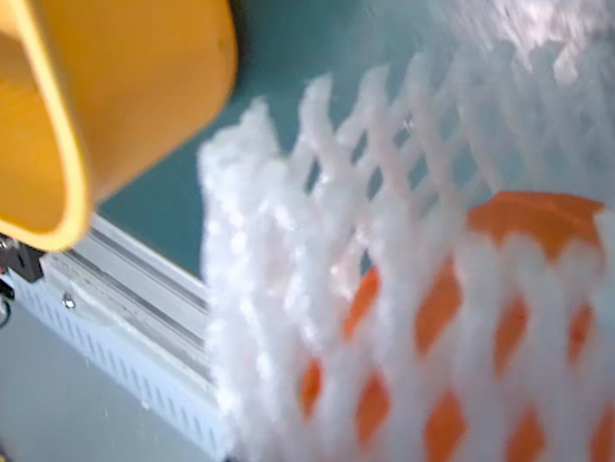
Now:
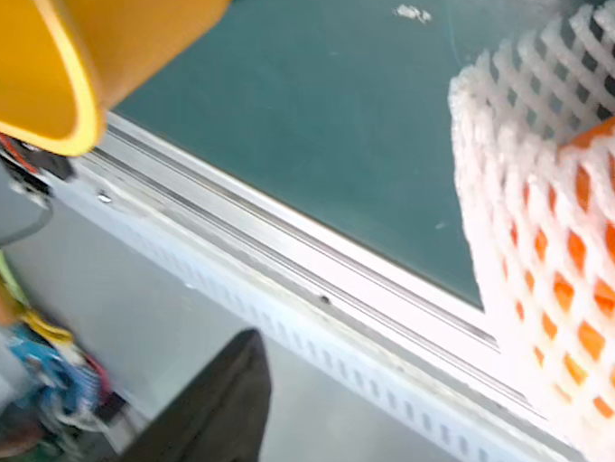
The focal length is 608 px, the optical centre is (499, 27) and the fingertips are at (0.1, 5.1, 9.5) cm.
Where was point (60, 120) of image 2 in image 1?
[47, 213]
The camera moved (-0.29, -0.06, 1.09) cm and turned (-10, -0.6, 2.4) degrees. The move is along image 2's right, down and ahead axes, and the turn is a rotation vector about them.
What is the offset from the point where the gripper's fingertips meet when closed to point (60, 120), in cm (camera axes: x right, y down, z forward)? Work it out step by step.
Match in image 1: (47, 213)
Lens distortion: small, but non-square pixels can throw off triangulation
Depth ~ 19.1 cm
Right of the camera = (x - centre x) * depth / focal length = (60 - 499) * 19.1 / 608 = -13.8 cm
Down from the camera = (y - centre y) * depth / focal length = (120 - 27) * 19.1 / 608 = 2.9 cm
Offset = (right, down, depth) - fingertips = (-13.8, 2.9, 19.1) - (0.1, 5.1, 9.5) = (-13.9, -2.2, 9.6) cm
Would closing now pinch that exact spot? no
